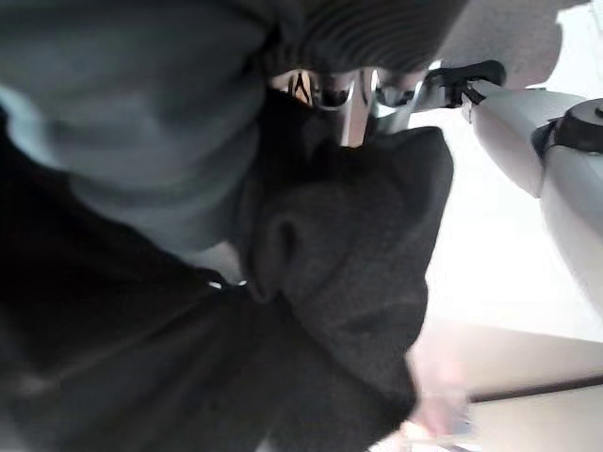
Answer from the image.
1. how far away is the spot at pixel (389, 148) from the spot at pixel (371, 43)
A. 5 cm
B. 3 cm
B
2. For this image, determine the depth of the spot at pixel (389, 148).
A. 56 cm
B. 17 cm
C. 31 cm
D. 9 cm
D
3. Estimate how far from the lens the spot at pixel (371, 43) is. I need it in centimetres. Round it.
7 cm.
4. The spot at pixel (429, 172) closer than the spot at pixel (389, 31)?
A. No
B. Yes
A
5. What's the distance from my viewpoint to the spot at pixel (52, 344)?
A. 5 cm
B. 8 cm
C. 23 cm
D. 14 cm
B
